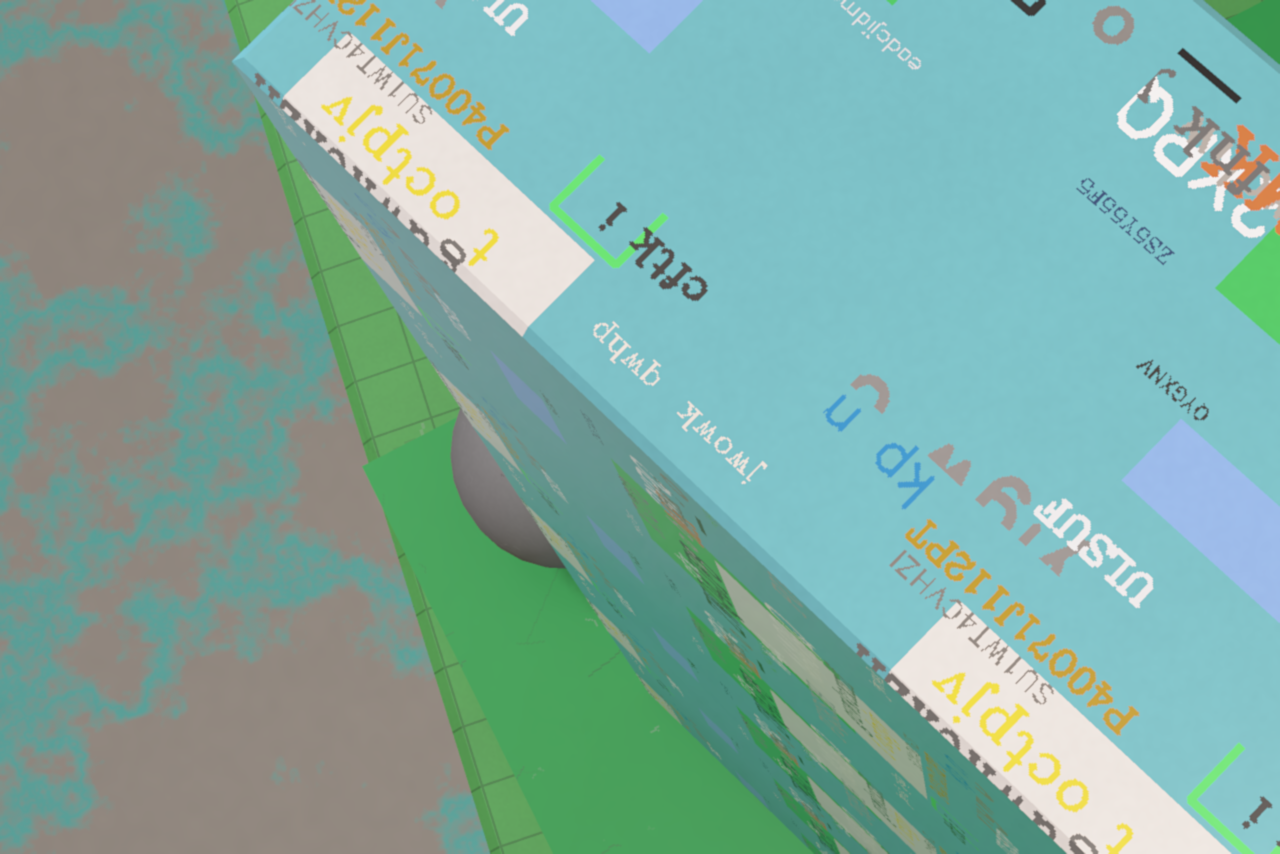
Operator: Seen from the camera, which is farther off, the point at (x=404, y=614) or the point at (x=406, y=105)? Tell me briefly.
Robot: The point at (x=404, y=614), it's more distant.
Operator: Give the depth of the point at (x=615, y=653) relative to the camera. [cm] Round it. Tell me briefly.
Robot: About 54 cm from the camera.
Operator: How long would a straight line from the point at (x=615, y=653) to the point at (x=404, y=614) be in cm? Round it. Tell me briefly.
Robot: Looks like 99 cm.
Operator: closest to cam between the point at (x=331, y=630) and the point at (x=998, y=88)? Tell me briefly.
Robot: The point at (x=998, y=88) is closer.
Operator: Would you say the point at (x=195, y=550) is behind the point at (x=506, y=306), depth-wise, from the camera's view?
Robot: Yes.
Operator: Taking depth into account, what's the distance between the point at (x=195, y=550) and the point at (x=506, y=306) in cm? Round it. Tell me briefly.
Robot: Around 132 cm, point to point.
